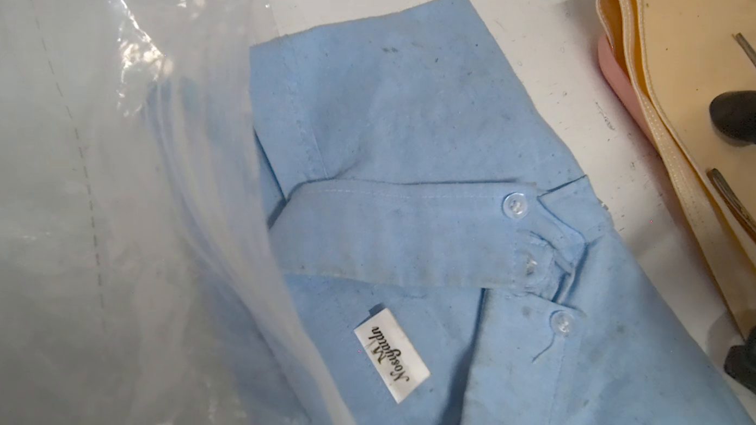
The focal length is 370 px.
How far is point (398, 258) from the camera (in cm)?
15.4
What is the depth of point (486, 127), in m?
0.180
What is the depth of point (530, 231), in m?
0.167
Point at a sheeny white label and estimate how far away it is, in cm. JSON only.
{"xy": [395, 359], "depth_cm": 14.8}
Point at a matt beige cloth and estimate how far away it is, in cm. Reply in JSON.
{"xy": [671, 22], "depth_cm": 25.5}
